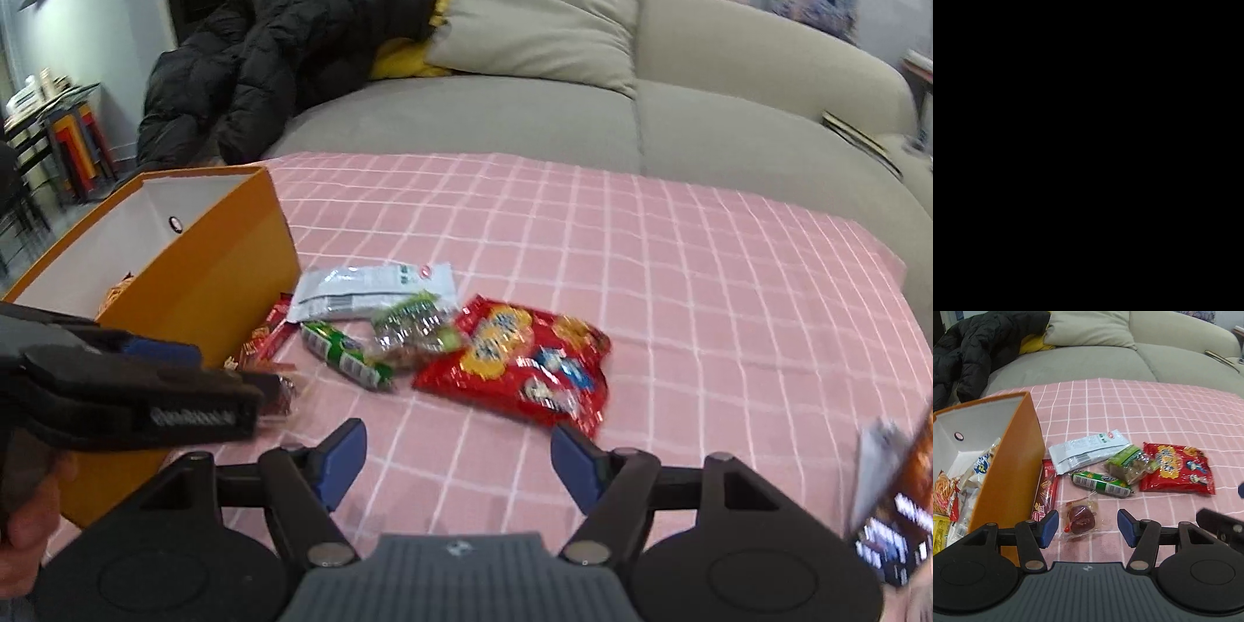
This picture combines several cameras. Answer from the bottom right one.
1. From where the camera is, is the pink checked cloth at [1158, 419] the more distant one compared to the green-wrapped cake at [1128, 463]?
yep
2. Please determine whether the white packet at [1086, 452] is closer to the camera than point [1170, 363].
yep
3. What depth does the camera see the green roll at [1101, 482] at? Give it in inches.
~9 in
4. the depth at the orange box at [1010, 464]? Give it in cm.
~17 cm
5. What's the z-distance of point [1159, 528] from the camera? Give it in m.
~0.09 m
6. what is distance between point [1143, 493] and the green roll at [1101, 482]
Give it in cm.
~6 cm
